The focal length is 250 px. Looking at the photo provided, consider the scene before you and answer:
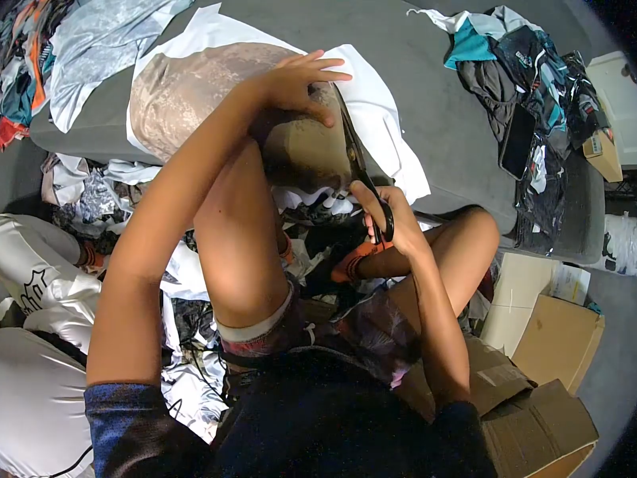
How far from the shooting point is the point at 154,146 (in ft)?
1.052

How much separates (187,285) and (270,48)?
1.928ft

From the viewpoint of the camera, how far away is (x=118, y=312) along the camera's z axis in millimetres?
142

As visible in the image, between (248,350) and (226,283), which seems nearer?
(226,283)

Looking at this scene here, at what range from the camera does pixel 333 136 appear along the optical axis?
13.06 inches

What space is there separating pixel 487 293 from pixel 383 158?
2.781ft

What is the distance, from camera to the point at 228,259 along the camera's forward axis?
0.942 ft

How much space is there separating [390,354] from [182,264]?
1.746 ft

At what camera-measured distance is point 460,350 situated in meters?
0.281

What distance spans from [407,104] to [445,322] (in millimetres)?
345

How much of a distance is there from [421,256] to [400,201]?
75 mm

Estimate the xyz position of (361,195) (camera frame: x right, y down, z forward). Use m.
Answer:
(0.053, -0.052, 0.290)

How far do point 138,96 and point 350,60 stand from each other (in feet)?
1.174

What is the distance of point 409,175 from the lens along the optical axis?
0.364 meters

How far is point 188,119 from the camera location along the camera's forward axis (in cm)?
29.7

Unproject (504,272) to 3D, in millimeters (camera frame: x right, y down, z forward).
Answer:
(908, 153, 928)

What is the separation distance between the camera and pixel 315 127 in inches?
12.83

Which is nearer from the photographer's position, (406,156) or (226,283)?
(226,283)

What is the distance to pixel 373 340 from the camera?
0.415 m

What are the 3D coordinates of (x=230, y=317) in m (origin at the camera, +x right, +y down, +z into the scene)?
(-0.120, 0.109, 0.310)
